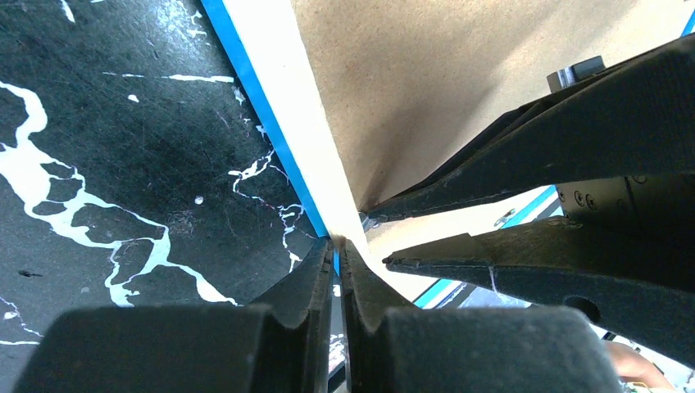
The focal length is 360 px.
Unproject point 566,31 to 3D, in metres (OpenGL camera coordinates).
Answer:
(0.116, 0.087, -0.180)

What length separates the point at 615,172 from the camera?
7.6 cm

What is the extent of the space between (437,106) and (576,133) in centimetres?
8.1

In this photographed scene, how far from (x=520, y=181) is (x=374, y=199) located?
76mm

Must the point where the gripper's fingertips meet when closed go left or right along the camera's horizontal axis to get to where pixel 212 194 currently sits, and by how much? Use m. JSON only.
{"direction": "left", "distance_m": 0.041}

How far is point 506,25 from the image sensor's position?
0.499 feet

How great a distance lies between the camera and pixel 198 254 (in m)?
0.131

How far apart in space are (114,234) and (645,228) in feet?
0.518

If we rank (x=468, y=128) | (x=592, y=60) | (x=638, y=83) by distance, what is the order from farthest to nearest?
(x=468, y=128) → (x=592, y=60) → (x=638, y=83)

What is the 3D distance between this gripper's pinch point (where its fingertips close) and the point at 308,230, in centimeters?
1.8

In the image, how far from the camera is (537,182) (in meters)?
0.095

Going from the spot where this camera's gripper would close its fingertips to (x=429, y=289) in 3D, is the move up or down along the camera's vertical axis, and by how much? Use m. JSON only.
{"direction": "down", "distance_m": 0.047}

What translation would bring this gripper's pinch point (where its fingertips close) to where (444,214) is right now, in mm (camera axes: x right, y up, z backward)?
(65, 9, -66)

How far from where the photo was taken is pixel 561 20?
17.2 centimetres

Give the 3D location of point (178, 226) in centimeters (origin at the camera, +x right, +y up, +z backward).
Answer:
(-5.5, -0.9, -11.9)

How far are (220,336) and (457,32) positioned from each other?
14.3 cm

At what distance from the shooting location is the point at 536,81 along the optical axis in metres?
0.192

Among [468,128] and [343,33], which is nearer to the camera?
[343,33]

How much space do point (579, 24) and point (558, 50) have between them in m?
0.016

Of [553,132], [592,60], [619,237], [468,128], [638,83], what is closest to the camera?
[638,83]

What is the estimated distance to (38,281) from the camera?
4.00 inches

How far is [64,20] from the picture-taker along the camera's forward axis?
0.241 feet

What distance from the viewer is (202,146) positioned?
0.108 metres

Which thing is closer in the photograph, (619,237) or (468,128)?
(619,237)

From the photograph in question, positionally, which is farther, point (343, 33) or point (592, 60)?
point (592, 60)

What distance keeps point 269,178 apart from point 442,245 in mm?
79

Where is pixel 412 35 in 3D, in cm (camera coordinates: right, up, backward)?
(2.6, 5.9, -12.7)
